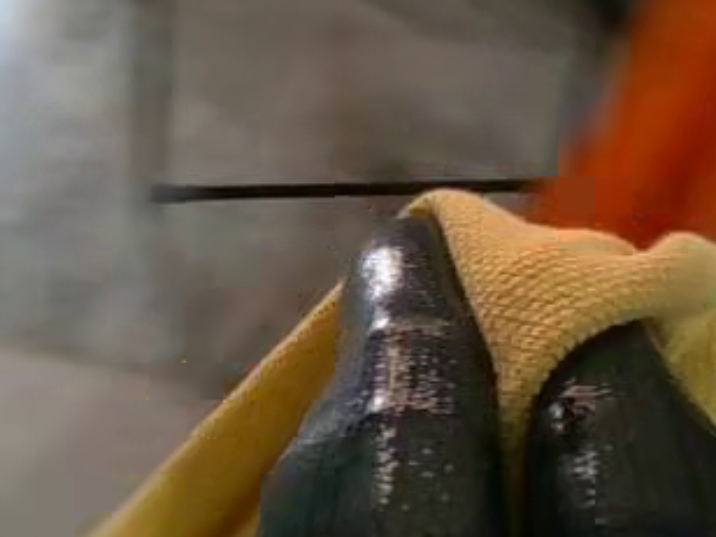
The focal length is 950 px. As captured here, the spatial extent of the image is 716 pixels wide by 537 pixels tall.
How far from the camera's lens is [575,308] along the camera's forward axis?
0.069 metres

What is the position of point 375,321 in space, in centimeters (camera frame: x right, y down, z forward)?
(0.1, 0.4, 7.1)

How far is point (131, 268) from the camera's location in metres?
1.036

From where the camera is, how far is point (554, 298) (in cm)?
7.0

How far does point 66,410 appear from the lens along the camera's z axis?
3.001ft

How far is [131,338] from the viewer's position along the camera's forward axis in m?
0.977

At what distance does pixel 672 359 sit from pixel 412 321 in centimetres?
2.8

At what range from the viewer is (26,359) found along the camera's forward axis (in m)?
0.936

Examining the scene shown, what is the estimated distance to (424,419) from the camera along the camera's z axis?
6.2 cm

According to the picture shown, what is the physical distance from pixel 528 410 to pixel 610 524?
1.1 centimetres

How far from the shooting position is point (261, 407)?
0.115 metres

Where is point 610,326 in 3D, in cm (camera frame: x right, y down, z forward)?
(1.9, 0.4, 7.0)

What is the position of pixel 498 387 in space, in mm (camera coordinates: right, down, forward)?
(10, 8, 68)

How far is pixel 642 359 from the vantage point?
0.221 feet
